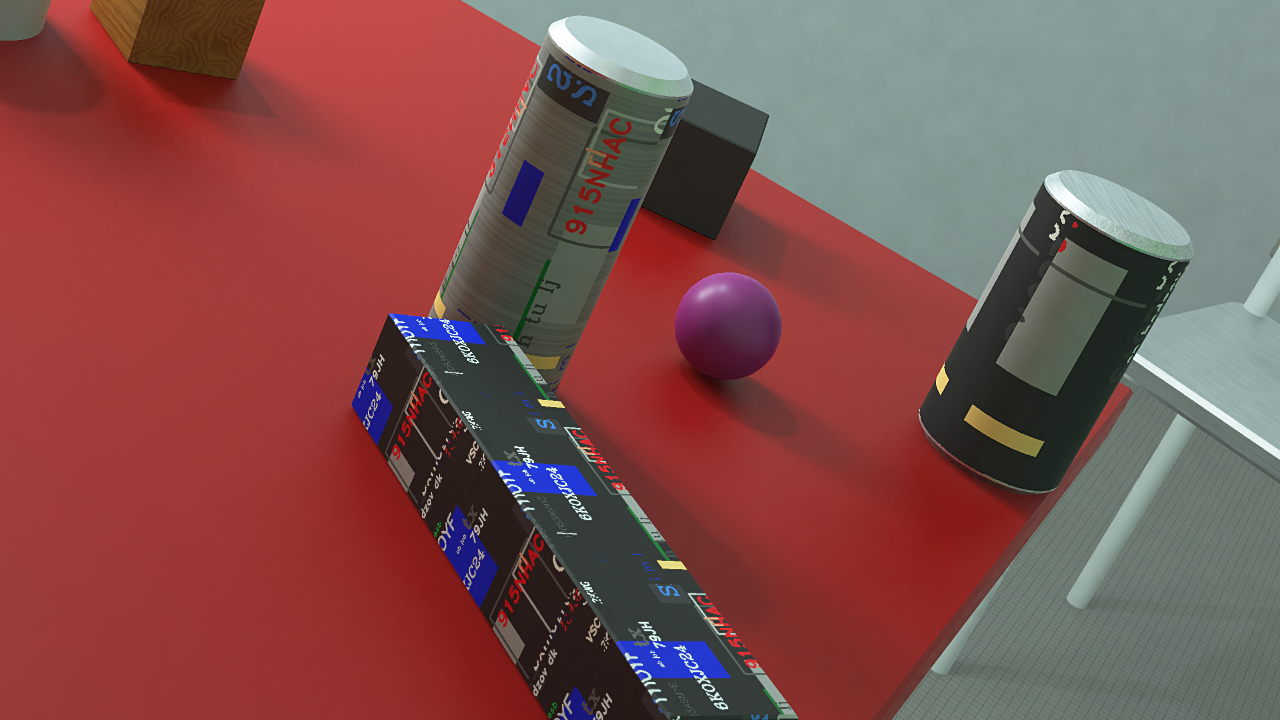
What's nearer the camera in this picture, the box near [706, 161] or the ball?
[A] the box
[B] the ball
-> [B]
Measure the width of the ball from the image.
[A] 0.068 meters
[B] 0.042 meters
-> [B]
Let me know the depth of the can near [565, 187].
[A] 0.698 meters
[B] 1.383 meters
-> [A]
Judging by the image, how wide do you think the can near [565, 187] is?
[A] 0.150 meters
[B] 0.052 meters
[C] 0.031 meters
[D] 0.088 meters
-> [B]
Can you estimate how long the can near [565, 187] is?
[A] 0.055 meters
[B] 0.111 meters
-> [B]
